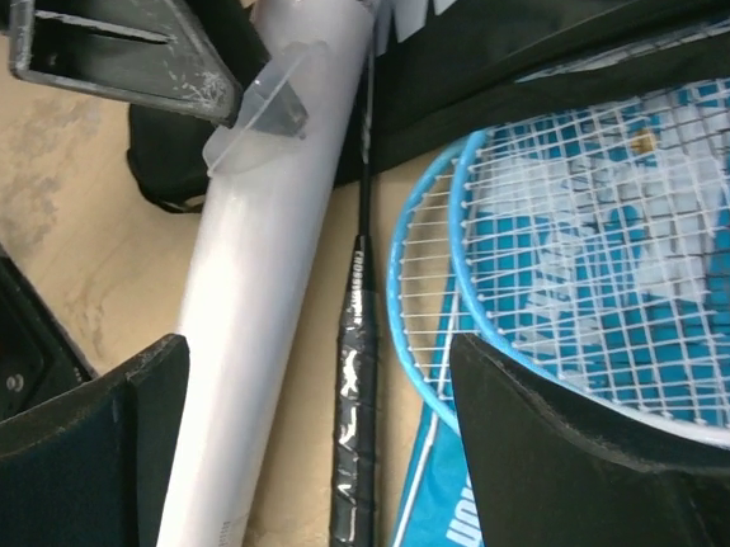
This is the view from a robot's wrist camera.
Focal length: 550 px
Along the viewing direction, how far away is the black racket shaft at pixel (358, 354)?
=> Roughly 28.5 cm.
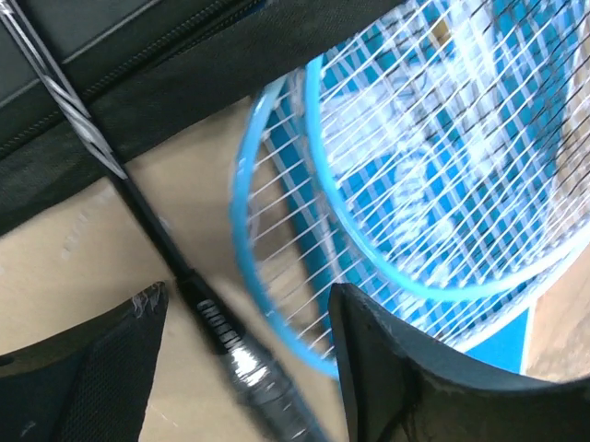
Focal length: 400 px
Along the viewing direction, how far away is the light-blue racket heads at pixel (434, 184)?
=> Roughly 18.8 cm.
